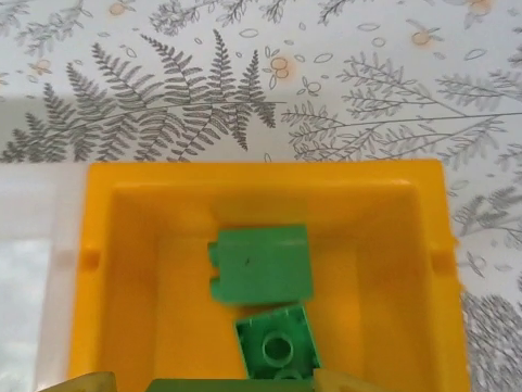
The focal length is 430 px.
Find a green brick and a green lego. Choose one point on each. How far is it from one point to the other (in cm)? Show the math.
Green brick: pixel (276, 340), depth ≈ 17.8 cm
Green lego: pixel (264, 265), depth ≈ 17.7 cm
Offset across the image ≈ 3.2 cm
Depth offset = 17.8 - 17.7 = 0.1 cm
Total distance = sqrt(offset across the image^2 + depth offset^2) = sqrt(3.2^2 + 0.1^2) = 3.2 cm
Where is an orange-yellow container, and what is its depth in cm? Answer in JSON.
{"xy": [384, 307], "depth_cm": 16.7}
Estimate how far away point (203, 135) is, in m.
0.233
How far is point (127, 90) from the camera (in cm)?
24.4
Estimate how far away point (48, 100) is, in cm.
24.8
